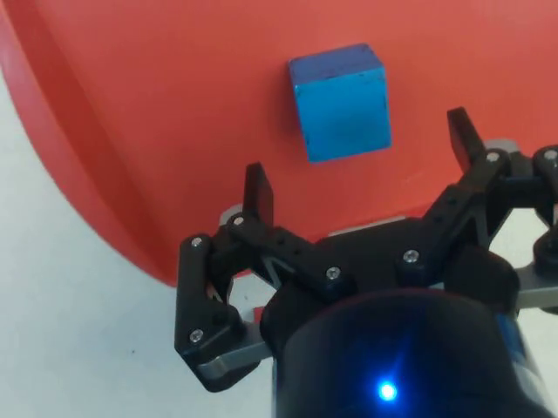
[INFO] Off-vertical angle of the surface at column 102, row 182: 31°
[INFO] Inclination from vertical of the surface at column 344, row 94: 89°
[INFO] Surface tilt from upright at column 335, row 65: 0°
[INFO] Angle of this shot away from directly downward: 33°
